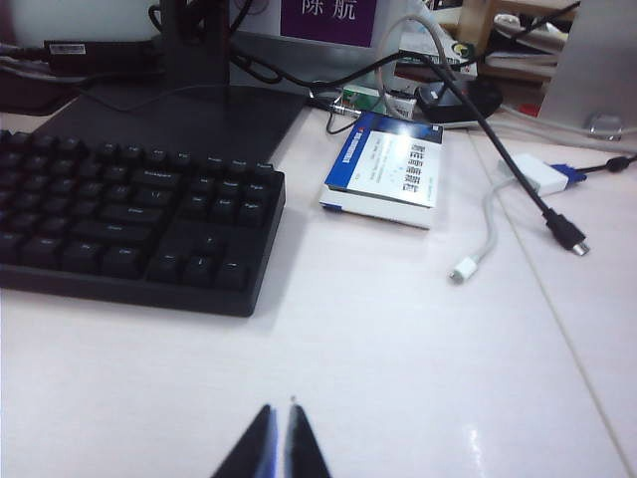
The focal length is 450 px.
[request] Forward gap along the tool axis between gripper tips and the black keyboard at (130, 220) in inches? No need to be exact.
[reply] About 8 inches
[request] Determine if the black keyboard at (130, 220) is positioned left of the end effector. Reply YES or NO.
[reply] YES
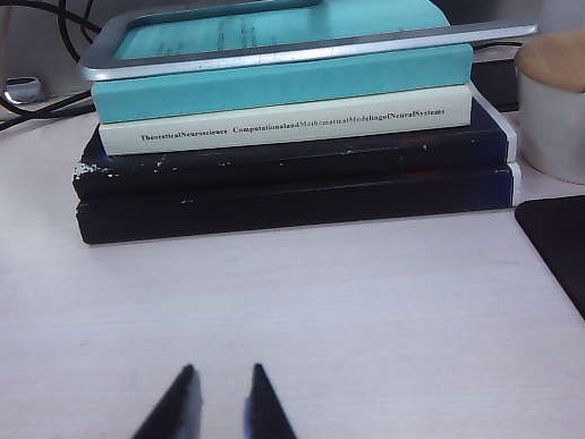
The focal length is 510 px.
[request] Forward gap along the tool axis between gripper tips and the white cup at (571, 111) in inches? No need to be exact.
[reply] About 10 inches
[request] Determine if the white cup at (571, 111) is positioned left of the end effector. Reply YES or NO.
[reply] NO
